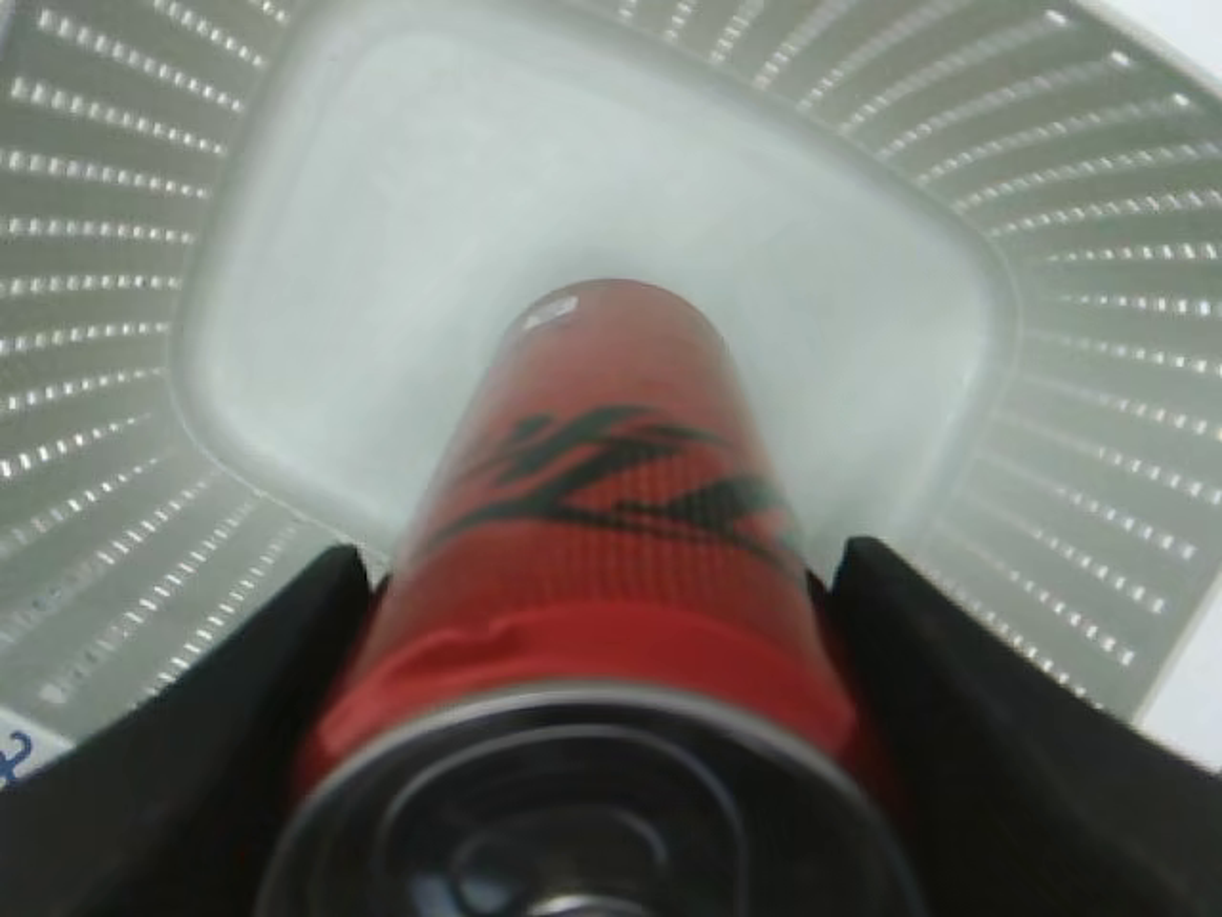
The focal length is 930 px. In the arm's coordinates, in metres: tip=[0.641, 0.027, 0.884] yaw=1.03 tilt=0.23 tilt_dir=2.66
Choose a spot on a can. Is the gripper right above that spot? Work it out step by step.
Can: at (621, 497)
Spot straight below the gripper: (605, 620)
Error right in the picture ≈ 0.002 m
Error up in the picture ≈ 0.024 m
Picture right, in the arm's axes = (cos(yaw), sin(yaw)) = (cos(1.03), sin(1.03)) = (0.515, 0.857)
Picture up, in the arm's axes = (-sin(yaw), cos(yaw)) = (-0.857, 0.515)
Move = error right * picture right + error up * picture up = 0.002 * (0.515, 0.857) + 0.024 * (-0.857, 0.515) = (-0.020, 0.014) m
Goal = tip + move = (0.641, 0.027) + (-0.020, 0.014) = (0.621, 0.041) m
Distance to move = sqrt((-0.020)^2 + 0.014^2) = 0.024 m
Lined up (within 0.02 m)? 0.024 >= 0.02, so no
